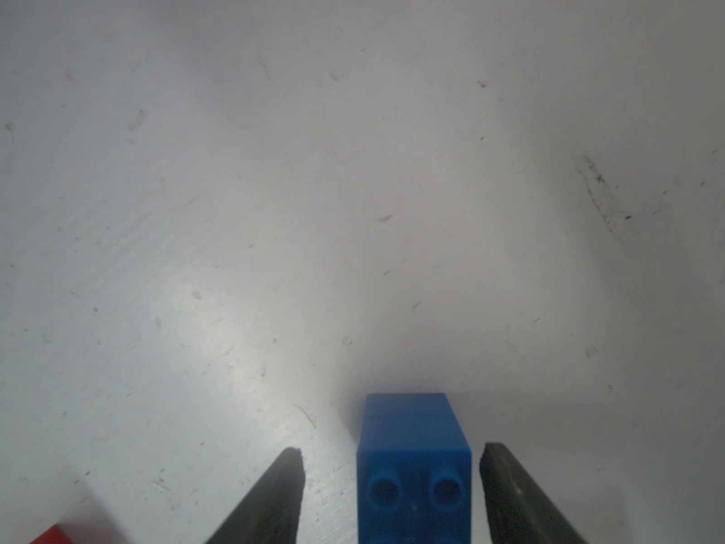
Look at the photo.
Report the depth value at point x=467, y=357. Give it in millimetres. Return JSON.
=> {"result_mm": 114}
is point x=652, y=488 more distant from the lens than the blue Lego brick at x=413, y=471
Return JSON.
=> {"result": true}
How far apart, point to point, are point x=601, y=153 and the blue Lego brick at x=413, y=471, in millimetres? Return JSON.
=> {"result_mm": 119}
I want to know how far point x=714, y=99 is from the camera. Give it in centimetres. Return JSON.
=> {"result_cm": 11.0}
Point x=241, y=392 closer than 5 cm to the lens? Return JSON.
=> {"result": false}
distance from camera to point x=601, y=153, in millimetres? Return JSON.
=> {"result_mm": 111}
